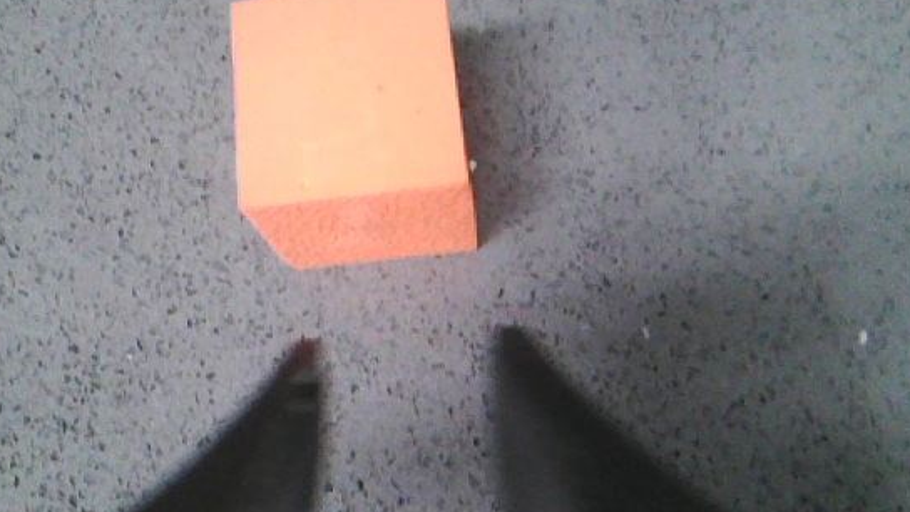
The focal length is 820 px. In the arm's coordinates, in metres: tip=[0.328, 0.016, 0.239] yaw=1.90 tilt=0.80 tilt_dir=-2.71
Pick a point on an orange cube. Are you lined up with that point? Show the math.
Orange cube: at (348, 116)
Where the gripper would land if lowered straight down: (475, 476)
Offset right in the image ~ -0.025 m
Offset up in the image ~ 0.082 m
Image right, in the arm's axes = (cos(yaw), sin(yaw)) = (cos(1.90), sin(1.90)) = (-0.323, 0.946)
Image up, in the arm's axes = (-sin(yaw), cos(yaw)) = (-0.946, -0.323)
Move = offset right * image right + offset up * image up = -0.025 * (-0.323, 0.946) + 0.082 * (-0.946, -0.323) = (-0.069, -0.050) m
Target = tip + move = (0.328, 0.016) + (-0.069, -0.050) = (0.259, -0.034) m
Length of the move = sqrt((-0.069)**2 + (-0.050)**2) = 0.085 m
Lined up (within 0.02 m)? 0.085 >= 0.02, so no
